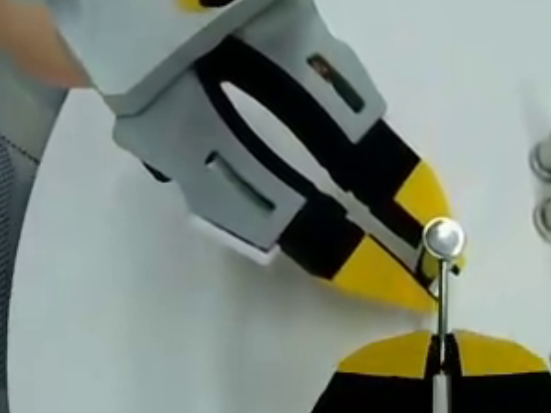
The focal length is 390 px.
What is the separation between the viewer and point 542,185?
168 mm

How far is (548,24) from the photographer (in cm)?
21.5

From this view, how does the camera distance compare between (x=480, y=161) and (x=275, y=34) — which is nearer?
(x=275, y=34)

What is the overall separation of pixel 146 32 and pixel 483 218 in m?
0.165

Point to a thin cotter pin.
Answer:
(439, 303)

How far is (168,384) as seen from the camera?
0.169 meters

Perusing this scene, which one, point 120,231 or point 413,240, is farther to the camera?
point 120,231

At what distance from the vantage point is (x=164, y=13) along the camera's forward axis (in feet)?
0.251

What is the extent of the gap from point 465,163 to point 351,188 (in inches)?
3.36

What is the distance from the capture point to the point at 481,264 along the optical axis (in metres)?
0.160

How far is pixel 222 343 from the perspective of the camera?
6.77 inches

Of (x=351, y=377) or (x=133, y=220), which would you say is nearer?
(x=351, y=377)

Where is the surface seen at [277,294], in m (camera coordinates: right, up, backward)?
(-0.001, -0.039, -0.176)

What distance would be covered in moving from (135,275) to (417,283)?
5.54 inches

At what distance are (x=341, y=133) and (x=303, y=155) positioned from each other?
7.4 centimetres

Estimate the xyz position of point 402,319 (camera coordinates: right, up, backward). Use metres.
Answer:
(0.052, -0.050, -0.159)

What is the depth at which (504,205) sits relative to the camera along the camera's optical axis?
169 millimetres

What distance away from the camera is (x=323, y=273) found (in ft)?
0.413
